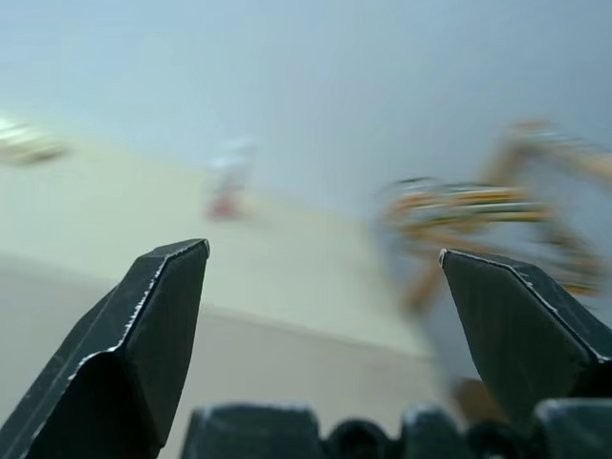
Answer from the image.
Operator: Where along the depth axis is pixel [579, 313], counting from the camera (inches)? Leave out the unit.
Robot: 2.6
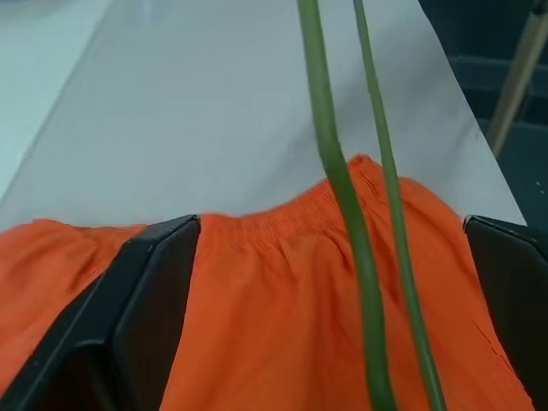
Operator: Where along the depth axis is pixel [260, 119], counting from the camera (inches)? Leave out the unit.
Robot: 13.9
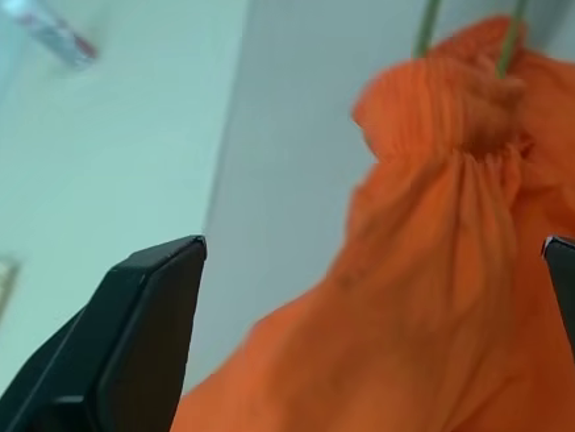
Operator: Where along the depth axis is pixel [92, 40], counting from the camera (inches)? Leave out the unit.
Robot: 24.7
